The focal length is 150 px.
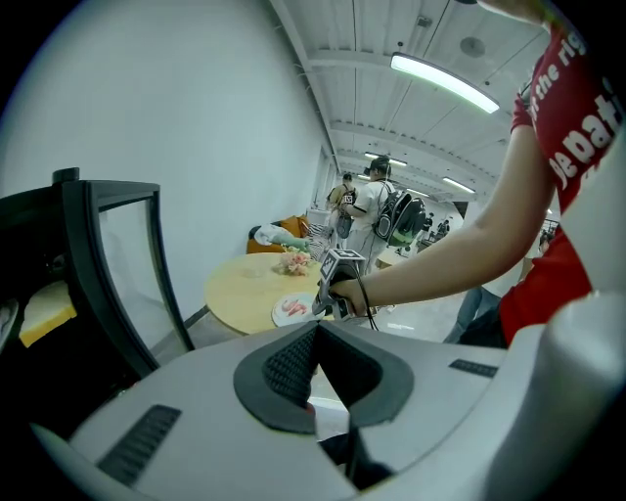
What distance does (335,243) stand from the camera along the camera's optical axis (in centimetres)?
277.8

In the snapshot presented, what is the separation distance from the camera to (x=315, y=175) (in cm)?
333.5

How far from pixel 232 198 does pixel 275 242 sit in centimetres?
57.5

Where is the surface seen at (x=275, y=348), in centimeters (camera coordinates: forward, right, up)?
(6.8, -2.2, -5.3)

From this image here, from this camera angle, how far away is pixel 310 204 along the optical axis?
3559 mm

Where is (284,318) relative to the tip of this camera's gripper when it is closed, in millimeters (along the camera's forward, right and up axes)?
(273, -97, -141)

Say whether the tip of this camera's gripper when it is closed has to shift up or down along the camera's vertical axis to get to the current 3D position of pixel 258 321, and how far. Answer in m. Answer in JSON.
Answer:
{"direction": "down", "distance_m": 0.142}

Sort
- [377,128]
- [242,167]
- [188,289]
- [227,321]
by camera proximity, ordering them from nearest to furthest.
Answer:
[227,321], [188,289], [242,167], [377,128]

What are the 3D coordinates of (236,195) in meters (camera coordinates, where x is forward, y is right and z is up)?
(1.124, -0.678, 0.451)

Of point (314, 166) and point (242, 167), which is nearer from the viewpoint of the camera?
point (242, 167)

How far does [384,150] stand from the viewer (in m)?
3.377

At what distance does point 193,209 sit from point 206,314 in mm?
882

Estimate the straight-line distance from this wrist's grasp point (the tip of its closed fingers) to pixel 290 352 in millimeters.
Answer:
43

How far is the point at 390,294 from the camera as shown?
22.6 cm

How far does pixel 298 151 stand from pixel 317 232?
143.2cm

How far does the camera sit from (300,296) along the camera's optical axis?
49.7cm

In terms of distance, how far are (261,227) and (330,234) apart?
58.07 inches

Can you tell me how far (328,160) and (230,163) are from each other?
11.991 ft

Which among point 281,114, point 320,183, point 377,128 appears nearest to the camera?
point 281,114

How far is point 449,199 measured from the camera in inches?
145.00

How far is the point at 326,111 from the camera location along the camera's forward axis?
2.219 metres

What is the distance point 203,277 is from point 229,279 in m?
0.728

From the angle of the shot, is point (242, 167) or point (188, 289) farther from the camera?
point (242, 167)

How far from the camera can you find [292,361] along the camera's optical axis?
0.074 metres

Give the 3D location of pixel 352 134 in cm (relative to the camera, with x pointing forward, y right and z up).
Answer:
(300.1, 87.1, 275.0)

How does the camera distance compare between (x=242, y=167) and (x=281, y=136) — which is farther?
(x=281, y=136)

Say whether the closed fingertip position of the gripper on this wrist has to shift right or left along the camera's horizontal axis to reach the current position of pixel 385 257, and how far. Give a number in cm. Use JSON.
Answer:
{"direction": "right", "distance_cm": 102.2}
